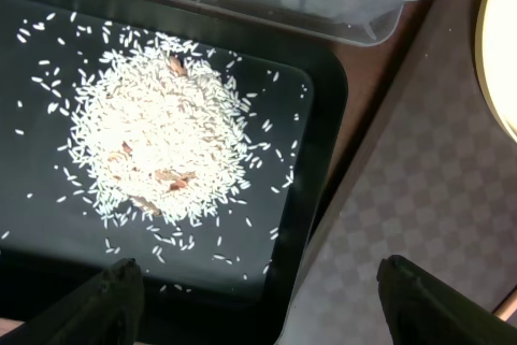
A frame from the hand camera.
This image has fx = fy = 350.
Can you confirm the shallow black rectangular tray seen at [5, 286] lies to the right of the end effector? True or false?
false
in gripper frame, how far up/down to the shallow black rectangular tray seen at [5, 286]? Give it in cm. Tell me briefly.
Go 10.0 cm down.
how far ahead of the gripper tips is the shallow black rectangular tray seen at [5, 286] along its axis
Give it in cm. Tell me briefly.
Still 8.8 cm.
